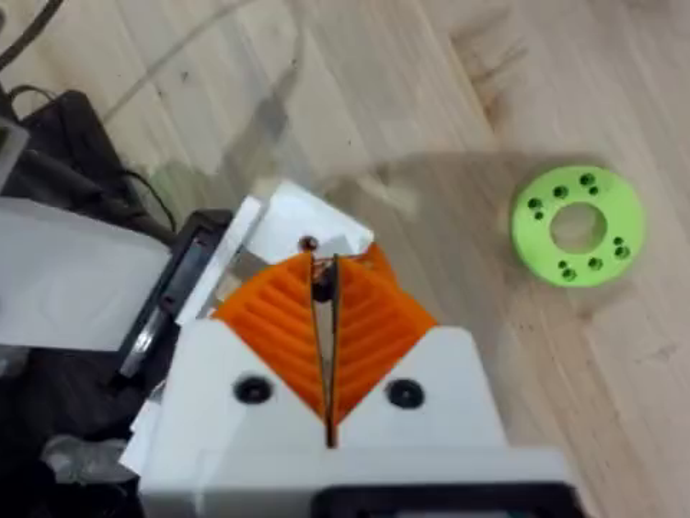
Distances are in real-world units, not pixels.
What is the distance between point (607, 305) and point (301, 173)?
25.7cm

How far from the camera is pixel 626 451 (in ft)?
1.41

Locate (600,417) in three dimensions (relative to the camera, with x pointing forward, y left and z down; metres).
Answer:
(0.427, -0.200, 0.125)

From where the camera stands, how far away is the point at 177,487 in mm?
95

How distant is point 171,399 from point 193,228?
142 millimetres

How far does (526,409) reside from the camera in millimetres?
433

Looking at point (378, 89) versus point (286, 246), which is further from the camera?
point (378, 89)

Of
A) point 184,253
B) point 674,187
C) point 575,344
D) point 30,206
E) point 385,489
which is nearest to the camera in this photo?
point 385,489

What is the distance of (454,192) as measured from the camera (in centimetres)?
41.1

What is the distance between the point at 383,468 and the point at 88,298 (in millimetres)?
170

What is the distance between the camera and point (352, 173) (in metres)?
0.42

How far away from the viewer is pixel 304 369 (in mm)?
126

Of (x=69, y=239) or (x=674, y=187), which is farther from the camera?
(x=674, y=187)

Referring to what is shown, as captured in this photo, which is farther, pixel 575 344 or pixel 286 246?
pixel 575 344

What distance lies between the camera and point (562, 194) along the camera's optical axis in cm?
38.9

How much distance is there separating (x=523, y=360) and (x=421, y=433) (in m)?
0.35

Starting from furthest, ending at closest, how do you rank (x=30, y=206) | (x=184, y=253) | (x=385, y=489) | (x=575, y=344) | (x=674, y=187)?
(x=575, y=344) > (x=674, y=187) > (x=184, y=253) > (x=30, y=206) > (x=385, y=489)

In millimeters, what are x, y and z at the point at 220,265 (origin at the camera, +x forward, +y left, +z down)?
(242, 58, 3)

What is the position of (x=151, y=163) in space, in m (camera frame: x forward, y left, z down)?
(0.442, 0.166, -0.082)

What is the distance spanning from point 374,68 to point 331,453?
355 mm

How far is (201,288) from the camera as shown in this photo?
24.3 cm

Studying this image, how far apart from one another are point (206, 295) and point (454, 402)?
0.16m

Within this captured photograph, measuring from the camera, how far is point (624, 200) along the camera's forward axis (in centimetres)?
37.8
